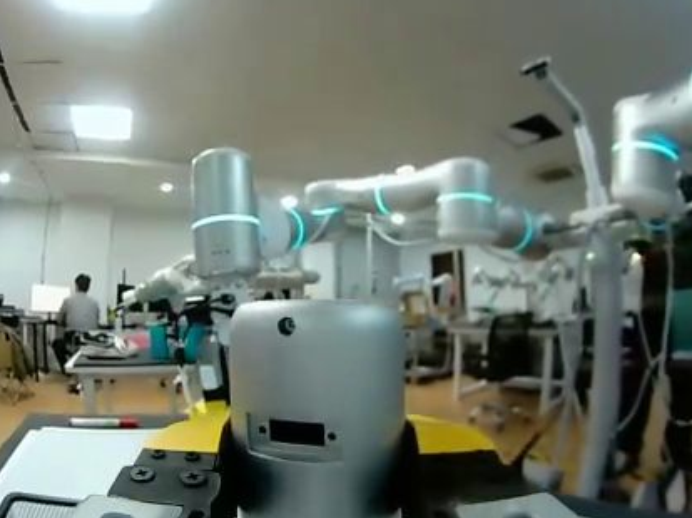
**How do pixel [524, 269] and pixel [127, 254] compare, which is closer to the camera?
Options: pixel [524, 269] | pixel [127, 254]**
pixel [524, 269]

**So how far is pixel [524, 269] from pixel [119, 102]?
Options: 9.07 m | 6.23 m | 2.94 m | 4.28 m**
4.28 m

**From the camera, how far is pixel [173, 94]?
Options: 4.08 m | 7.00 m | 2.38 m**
2.38 m

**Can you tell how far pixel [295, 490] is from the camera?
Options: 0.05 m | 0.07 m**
0.07 m

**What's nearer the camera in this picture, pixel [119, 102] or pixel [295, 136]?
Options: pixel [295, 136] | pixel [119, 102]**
pixel [119, 102]

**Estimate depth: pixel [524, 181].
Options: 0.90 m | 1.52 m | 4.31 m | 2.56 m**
4.31 m

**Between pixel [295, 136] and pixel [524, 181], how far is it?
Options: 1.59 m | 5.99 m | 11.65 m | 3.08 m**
3.08 m

